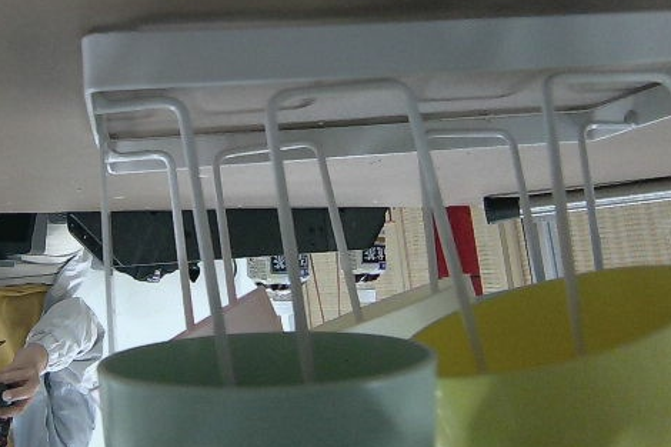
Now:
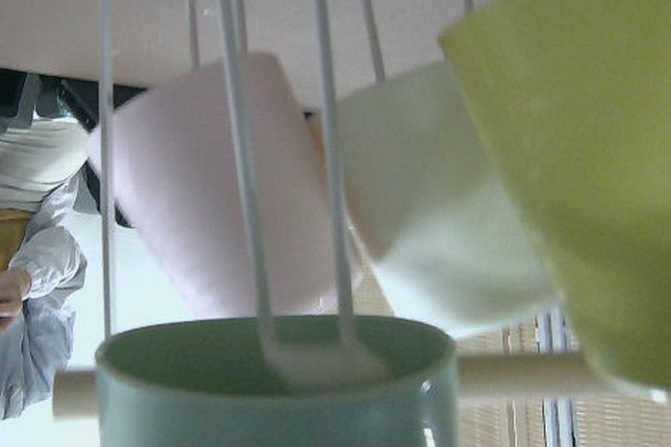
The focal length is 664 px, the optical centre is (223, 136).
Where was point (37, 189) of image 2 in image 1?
[53, 261]
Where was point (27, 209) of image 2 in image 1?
[44, 282]
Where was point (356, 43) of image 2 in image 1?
[341, 175]
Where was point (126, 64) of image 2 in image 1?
[129, 202]
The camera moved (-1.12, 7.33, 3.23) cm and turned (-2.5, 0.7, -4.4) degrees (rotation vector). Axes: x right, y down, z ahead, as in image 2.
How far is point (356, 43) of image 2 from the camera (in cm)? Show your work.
In image 1: (341, 175)
Lens distortion: small
Corrected for the turn = (341, 175) rotated by (2.5, -0.7, 4.4) degrees = (330, 155)
Shift in y = 155 − 43 = 112 px
Pixels from centre = 155 − 136 = 19 px
Depth = (focal length × move down − pixels from centre × move ahead) ÷ shift = (664 × 7.33 − 19 × 3.23) ÷ 112 = (4867.12 − 61.37) ÷ 112 = 4805.75 ÷ 112 = 42.9 cm
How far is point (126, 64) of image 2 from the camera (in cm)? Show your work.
In image 1: (129, 202)
Lens distortion: small
Corrected for the turn = (129, 202) rotated by (2.5, -0.7, 4.4) degrees = (117, 165)
Shift in y = 165 − 64 = 101 px
Pixels from centre = 165 − 136 = 29 px
Depth = (focal length × move down − pixels from centre × move ahead) ÷ shift = (664 × 7.33 − 29 × 3.23) ÷ 101 = (4867.12 − 93.67) ÷ 101 = 4773.45 ÷ 101 = 47.3 cm
